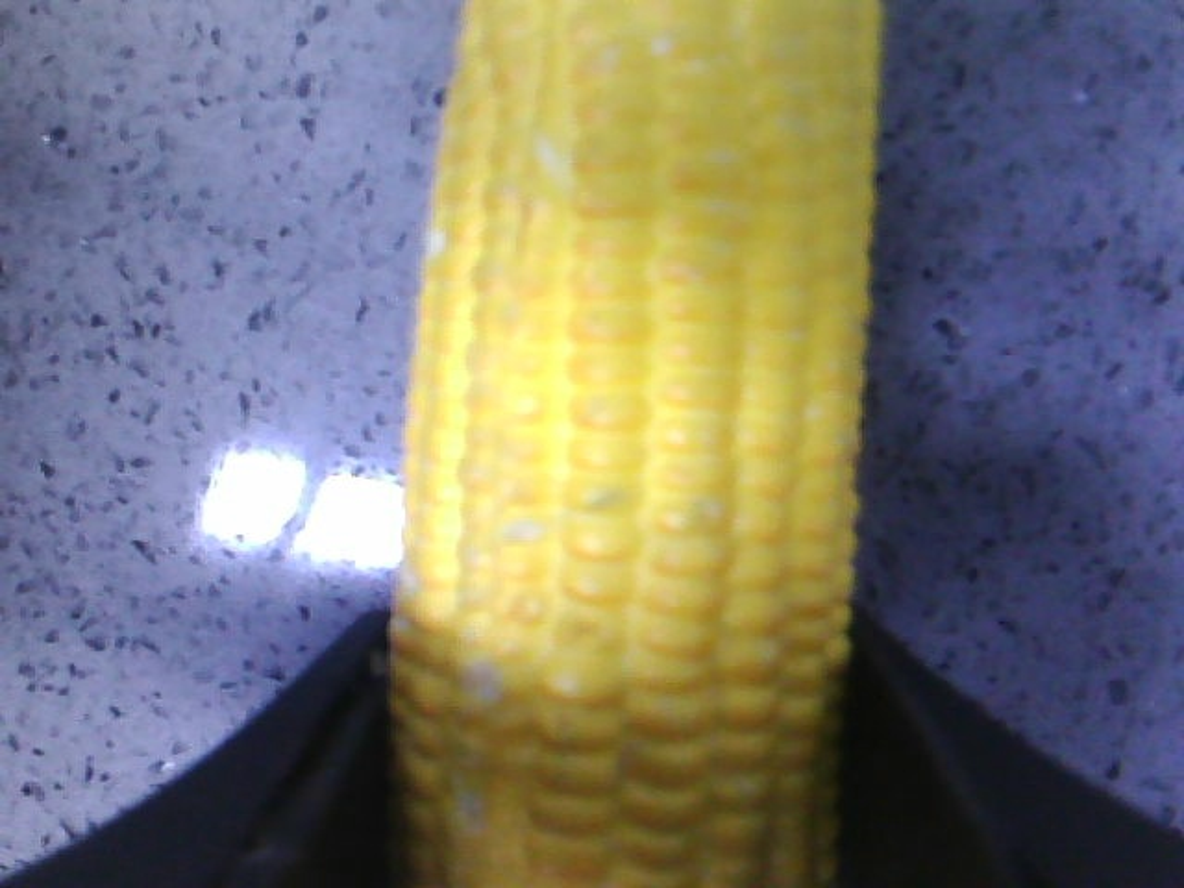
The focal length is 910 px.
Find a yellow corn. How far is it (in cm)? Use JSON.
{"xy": [618, 629], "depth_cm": 7.8}
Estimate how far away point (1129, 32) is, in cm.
12.1
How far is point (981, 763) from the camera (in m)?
0.073
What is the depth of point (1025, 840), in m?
0.063
